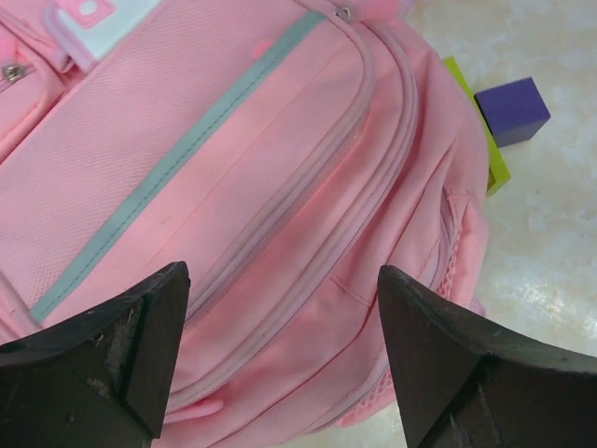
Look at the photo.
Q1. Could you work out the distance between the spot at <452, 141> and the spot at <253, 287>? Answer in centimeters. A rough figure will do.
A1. Approximately 12 cm.

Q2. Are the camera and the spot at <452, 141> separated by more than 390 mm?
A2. No.

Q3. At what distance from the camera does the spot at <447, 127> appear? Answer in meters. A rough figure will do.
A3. Approximately 0.21 m.

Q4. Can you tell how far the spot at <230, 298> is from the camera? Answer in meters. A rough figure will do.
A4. Approximately 0.19 m.

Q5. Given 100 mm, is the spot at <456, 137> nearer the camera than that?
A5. No.

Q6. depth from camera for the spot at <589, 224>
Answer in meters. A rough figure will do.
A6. Approximately 0.28 m.

